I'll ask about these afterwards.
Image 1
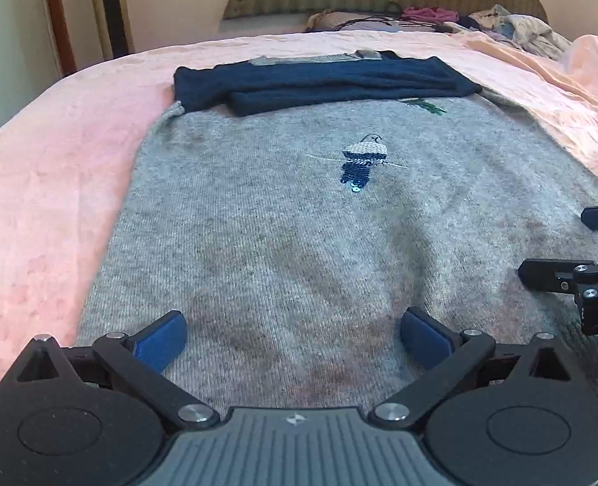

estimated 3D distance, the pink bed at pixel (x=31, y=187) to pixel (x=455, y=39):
90.9 cm
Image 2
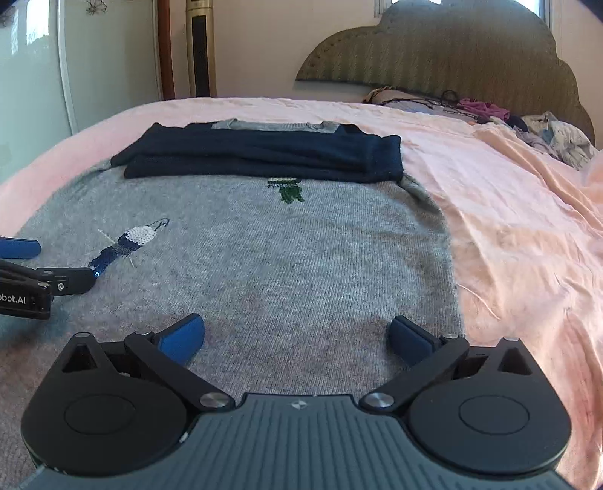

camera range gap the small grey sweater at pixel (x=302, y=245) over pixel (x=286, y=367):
6.7 cm
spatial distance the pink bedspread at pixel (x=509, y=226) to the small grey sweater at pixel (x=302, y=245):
20.1 cm
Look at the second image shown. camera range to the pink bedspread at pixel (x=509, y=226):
21.1 cm
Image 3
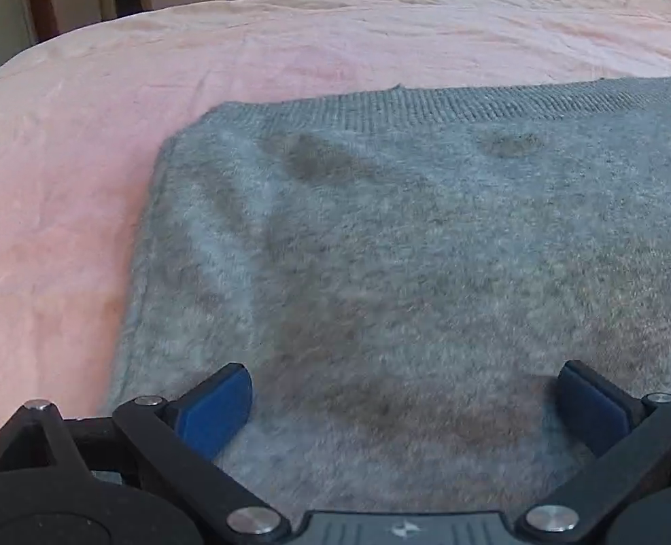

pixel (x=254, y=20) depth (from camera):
50.1 cm
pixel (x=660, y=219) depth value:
17.9 cm
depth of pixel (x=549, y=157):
22.4 cm
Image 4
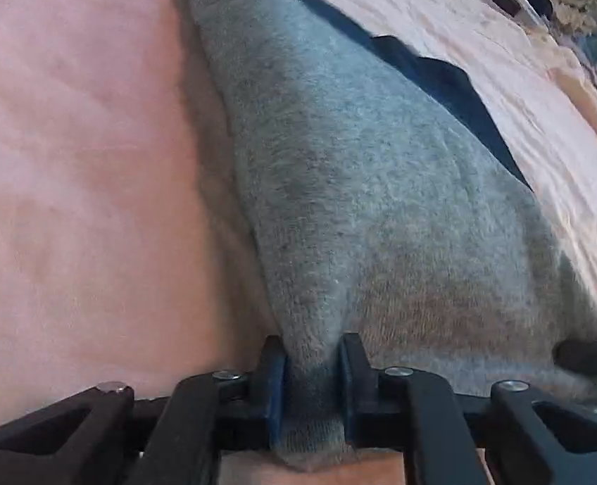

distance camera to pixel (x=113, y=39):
22.1 cm
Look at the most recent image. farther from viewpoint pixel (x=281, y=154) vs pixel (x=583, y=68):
pixel (x=583, y=68)
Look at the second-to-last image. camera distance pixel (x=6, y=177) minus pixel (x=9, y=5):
-71.9 cm
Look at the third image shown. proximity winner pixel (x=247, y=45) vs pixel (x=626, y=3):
pixel (x=247, y=45)
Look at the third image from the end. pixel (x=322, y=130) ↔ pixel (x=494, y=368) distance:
39.7 cm
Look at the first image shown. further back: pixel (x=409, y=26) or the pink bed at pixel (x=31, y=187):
pixel (x=409, y=26)
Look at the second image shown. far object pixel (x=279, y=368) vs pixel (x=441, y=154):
pixel (x=441, y=154)
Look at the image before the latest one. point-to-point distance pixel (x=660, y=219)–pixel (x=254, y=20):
46.7 cm
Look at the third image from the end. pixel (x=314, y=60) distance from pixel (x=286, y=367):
143.4 cm
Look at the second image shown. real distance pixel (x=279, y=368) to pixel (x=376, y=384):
4.5 cm
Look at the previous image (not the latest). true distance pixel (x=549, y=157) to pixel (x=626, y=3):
53.4 cm
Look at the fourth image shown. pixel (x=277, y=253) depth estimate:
15.7 cm
